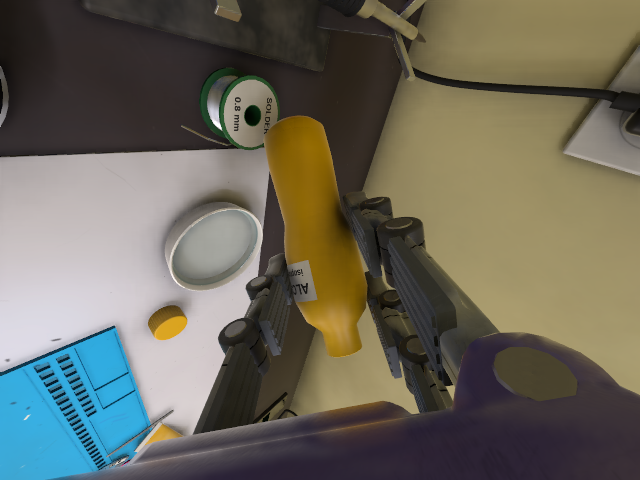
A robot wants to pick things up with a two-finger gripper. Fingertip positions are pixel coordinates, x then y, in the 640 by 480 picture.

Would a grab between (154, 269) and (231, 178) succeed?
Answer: No

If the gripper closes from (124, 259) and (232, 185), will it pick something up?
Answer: No

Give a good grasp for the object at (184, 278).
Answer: [[170, 280], [246, 201]]

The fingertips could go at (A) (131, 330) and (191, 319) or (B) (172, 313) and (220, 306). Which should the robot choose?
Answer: A

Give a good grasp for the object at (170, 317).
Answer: [[135, 337], [193, 303]]

